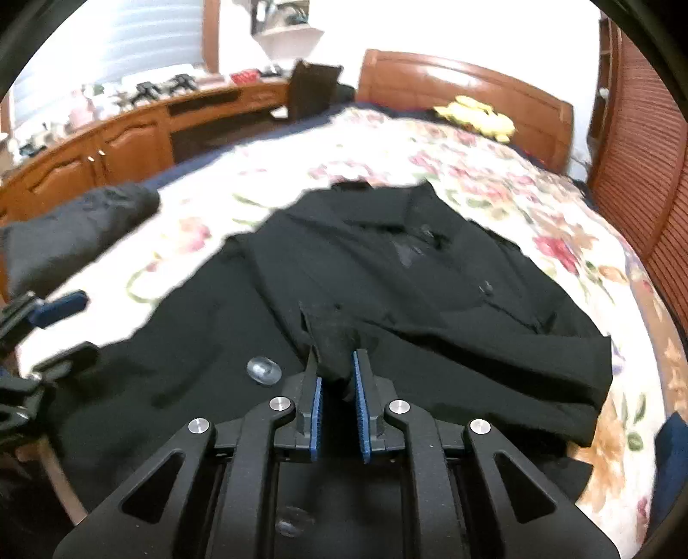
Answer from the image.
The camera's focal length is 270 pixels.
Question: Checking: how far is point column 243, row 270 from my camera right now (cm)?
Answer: roughly 30.9 centimeters

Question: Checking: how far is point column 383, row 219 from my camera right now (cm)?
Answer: roughly 40.0 centimeters

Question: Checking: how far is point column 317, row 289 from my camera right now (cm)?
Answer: roughly 27.8 centimeters

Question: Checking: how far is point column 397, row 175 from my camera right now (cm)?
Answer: roughly 62.5 centimeters

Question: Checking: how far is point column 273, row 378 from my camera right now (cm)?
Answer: roughly 21.4 centimeters

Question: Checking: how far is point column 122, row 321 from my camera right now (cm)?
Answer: roughly 24.8 centimeters

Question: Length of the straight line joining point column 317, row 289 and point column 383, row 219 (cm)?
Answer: roughly 18.7 centimeters

